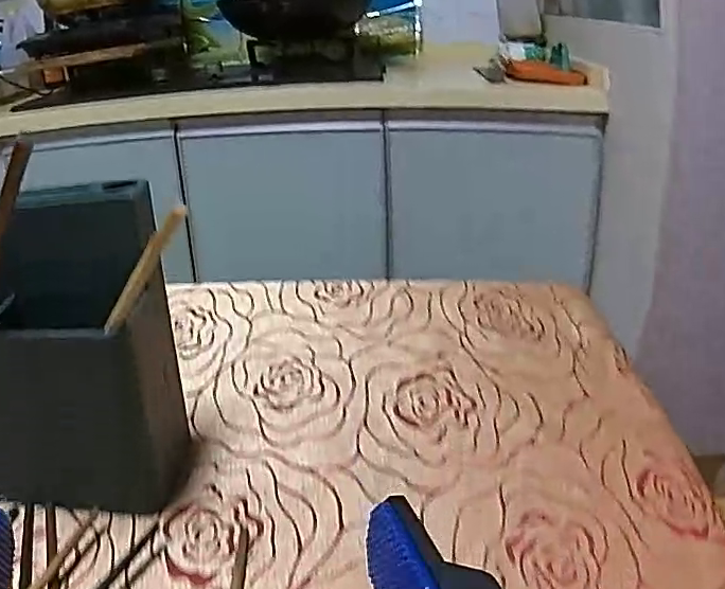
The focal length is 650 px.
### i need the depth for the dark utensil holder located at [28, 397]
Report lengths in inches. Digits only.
11.1

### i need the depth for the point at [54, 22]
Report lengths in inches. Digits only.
48.1

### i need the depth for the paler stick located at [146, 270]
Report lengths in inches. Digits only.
9.9

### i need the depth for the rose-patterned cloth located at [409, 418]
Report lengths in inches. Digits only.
15.8

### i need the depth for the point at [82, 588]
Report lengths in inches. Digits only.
10.5

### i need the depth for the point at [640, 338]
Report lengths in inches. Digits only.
36.4

